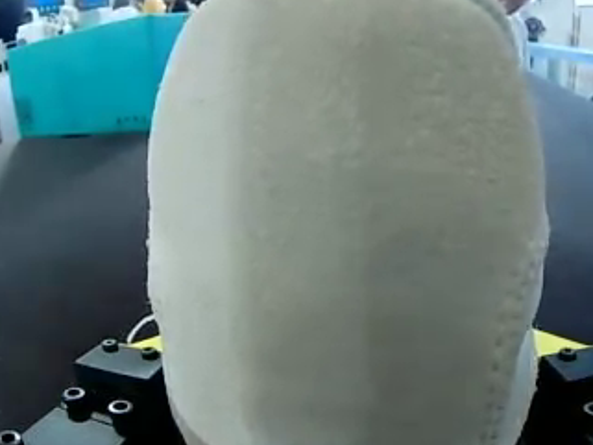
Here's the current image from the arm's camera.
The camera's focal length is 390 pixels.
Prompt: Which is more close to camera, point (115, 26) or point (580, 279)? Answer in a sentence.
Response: The closer one is point (580, 279).

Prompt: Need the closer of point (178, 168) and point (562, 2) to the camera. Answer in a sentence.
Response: Point (178, 168) sits closer.

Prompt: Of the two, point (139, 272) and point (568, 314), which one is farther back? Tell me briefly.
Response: Point (139, 272).

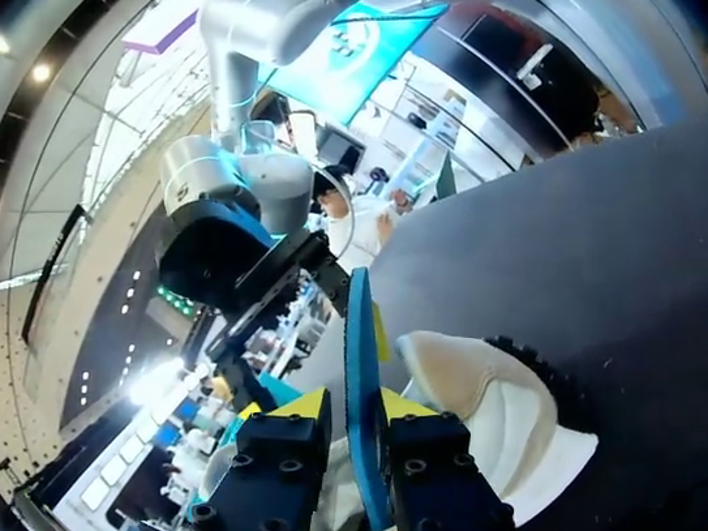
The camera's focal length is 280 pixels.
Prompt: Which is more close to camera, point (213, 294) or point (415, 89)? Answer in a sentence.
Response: The closer one is point (213, 294).

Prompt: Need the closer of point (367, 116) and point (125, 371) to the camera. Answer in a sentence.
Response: Point (367, 116) sits closer.

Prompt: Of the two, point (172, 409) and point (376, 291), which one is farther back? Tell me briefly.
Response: Point (172, 409).

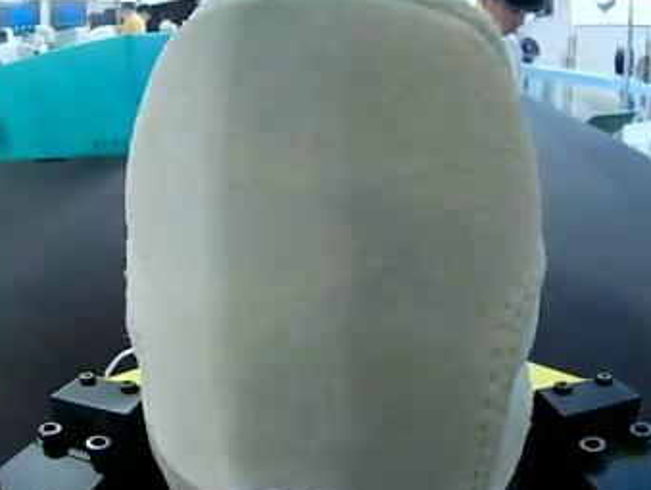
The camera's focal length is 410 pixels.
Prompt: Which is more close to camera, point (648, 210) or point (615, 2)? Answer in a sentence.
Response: The closer one is point (648, 210).

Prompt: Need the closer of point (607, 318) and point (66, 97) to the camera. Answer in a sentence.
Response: Point (607, 318) sits closer.

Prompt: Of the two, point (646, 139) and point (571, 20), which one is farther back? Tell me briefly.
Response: Point (571, 20).

